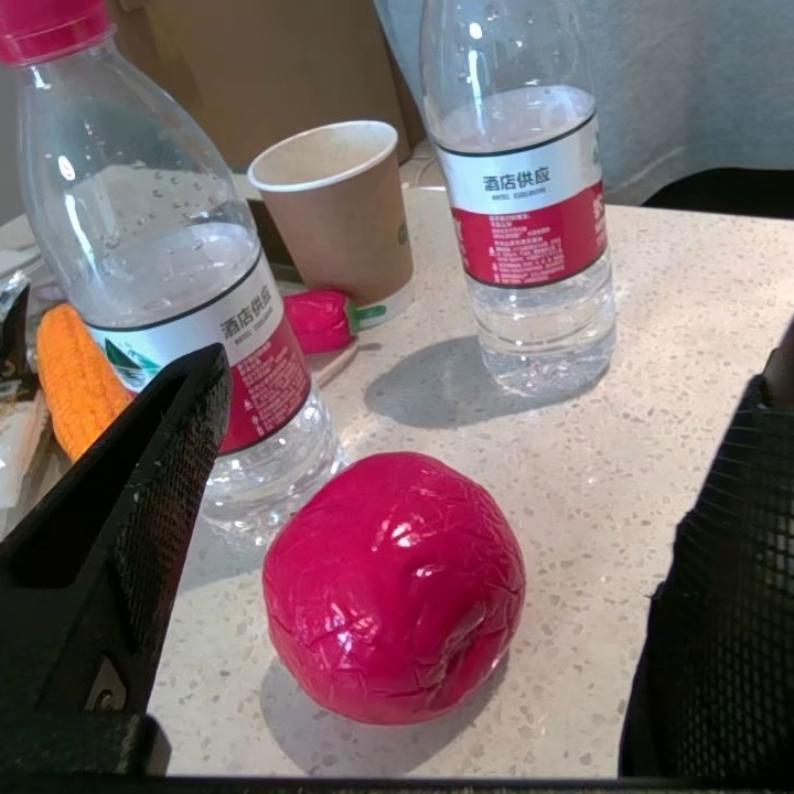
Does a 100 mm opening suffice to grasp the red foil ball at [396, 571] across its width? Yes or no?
Yes
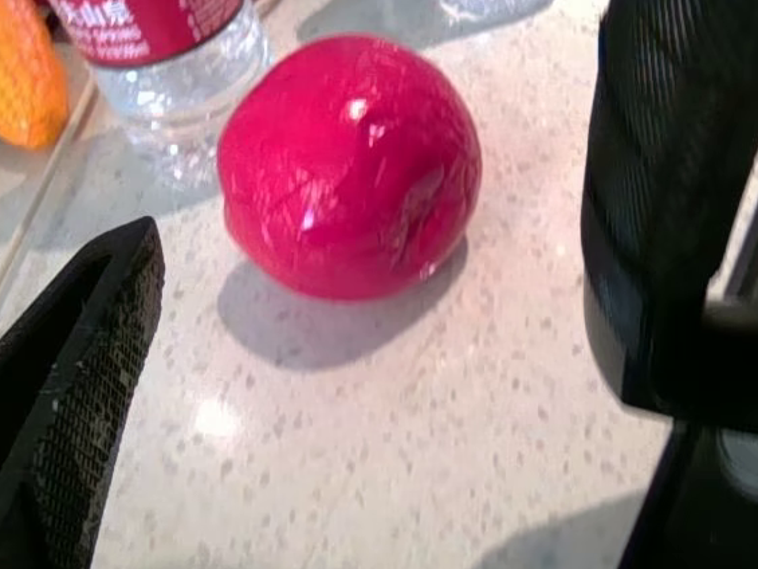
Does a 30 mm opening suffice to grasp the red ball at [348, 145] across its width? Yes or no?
No
